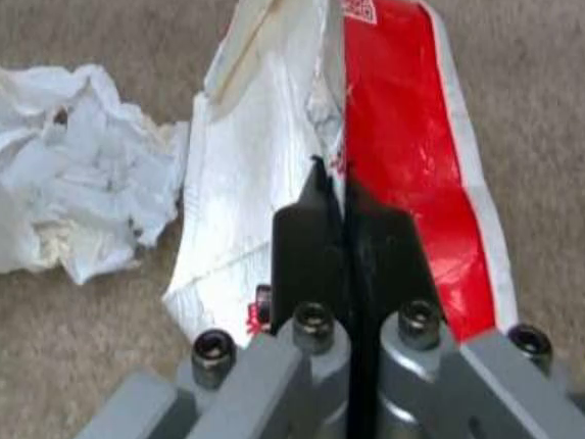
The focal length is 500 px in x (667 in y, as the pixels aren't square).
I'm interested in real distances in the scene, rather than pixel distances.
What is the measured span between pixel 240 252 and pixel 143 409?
0.274ft

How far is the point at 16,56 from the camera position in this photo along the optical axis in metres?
0.228

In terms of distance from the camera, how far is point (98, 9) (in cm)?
23.6

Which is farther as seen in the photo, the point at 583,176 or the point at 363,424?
the point at 583,176

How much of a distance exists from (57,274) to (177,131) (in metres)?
0.059

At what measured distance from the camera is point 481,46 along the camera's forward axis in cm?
21.1

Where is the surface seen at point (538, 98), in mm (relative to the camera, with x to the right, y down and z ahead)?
(99, -36, 198)

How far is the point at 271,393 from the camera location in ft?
0.243

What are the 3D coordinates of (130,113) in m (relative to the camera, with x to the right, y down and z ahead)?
(-0.066, -0.032, 0.199)

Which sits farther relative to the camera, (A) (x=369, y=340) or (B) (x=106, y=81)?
(B) (x=106, y=81)

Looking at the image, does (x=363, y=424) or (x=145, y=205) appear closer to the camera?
(x=363, y=424)

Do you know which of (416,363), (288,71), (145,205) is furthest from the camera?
(145,205)

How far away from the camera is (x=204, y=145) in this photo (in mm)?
177

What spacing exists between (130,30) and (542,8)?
0.187 m

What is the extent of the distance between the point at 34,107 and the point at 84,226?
5.3cm

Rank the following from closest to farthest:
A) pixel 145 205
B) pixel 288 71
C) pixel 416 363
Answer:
pixel 416 363, pixel 288 71, pixel 145 205

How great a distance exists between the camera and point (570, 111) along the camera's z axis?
0.194 meters

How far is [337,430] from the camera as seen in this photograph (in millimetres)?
92

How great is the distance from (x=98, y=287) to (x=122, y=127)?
0.049m

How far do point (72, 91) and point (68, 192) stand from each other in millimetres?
42

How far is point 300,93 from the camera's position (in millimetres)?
153

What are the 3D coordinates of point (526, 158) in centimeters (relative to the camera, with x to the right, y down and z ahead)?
(8.8, -1.7, 18.7)

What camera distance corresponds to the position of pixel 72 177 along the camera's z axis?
182 mm
